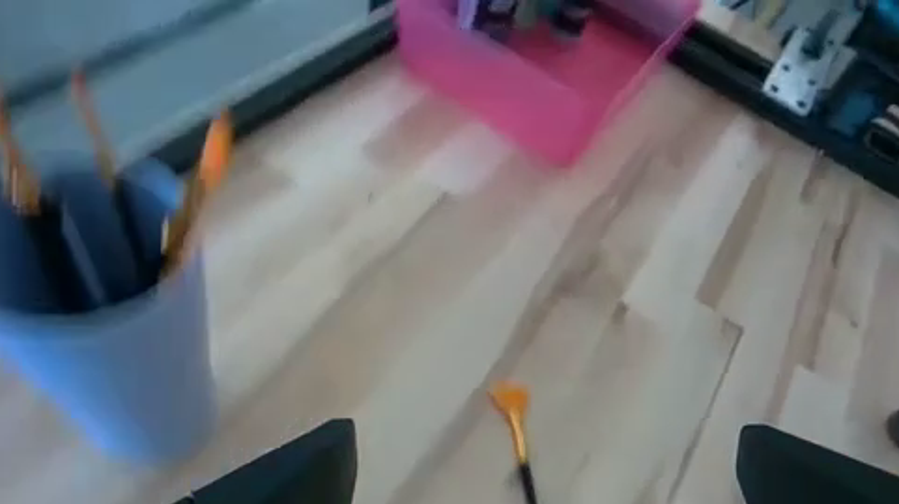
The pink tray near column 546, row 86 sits 14.8 inches from the gripper's fingertips.
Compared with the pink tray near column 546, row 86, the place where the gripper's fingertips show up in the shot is lower.
